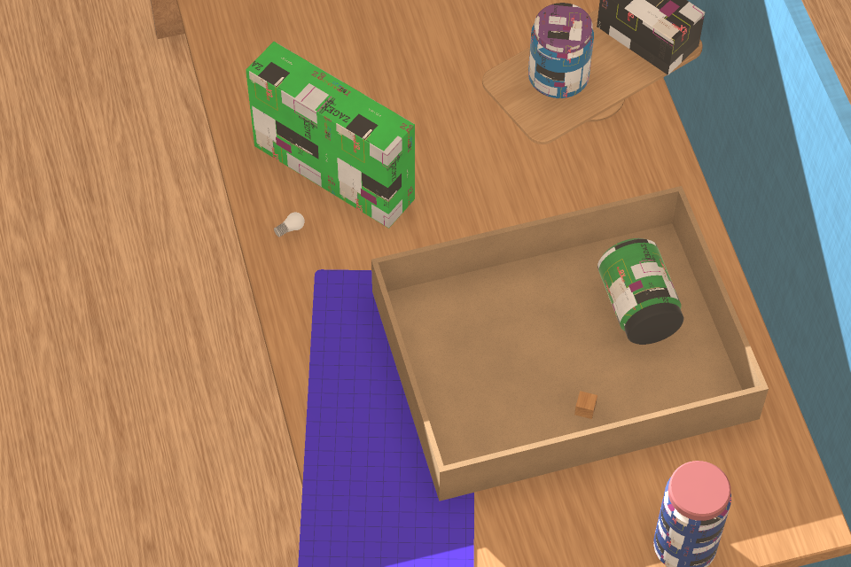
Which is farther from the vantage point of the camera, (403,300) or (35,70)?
(35,70)

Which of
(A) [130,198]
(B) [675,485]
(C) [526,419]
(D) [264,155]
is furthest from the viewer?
(A) [130,198]

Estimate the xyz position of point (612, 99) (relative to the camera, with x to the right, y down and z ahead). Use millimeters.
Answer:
(240, -236, 2618)

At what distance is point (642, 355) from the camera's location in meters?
2.488

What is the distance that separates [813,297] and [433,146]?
53.0 centimetres

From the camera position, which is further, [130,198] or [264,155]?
[130,198]

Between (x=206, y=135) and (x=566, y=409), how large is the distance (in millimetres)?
1172

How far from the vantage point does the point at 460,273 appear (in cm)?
254.7

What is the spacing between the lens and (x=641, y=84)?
2631mm

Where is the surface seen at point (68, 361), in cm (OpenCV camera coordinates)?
(-55.7, 12.1, 317.8)

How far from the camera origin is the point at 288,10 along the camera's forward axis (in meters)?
2.782

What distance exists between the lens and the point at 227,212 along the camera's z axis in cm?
332.8

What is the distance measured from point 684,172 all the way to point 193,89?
3.654ft

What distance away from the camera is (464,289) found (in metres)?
2.537

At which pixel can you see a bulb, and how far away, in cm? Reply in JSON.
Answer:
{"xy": [290, 224], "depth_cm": 257.3}

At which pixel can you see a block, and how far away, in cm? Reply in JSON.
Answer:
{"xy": [586, 405], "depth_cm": 242.6}

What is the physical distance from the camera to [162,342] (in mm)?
3197

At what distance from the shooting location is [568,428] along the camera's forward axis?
7.985ft

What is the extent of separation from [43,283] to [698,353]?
1217 millimetres
